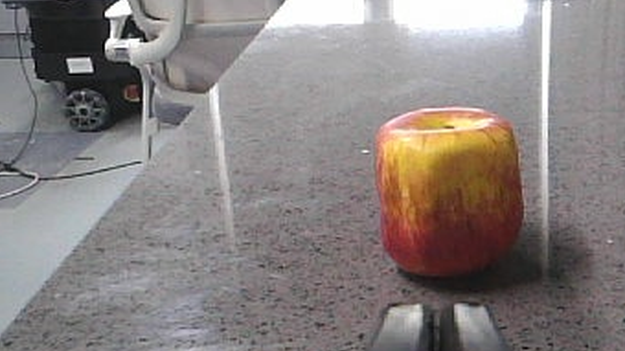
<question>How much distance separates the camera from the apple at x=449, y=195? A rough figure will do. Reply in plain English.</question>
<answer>The distance from the camera to the apple at x=449, y=195 is 37 cm.</answer>
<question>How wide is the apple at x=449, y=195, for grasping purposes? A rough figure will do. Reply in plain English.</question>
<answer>A grasp on the apple at x=449, y=195 requires a jaw opening of about 6 cm.</answer>
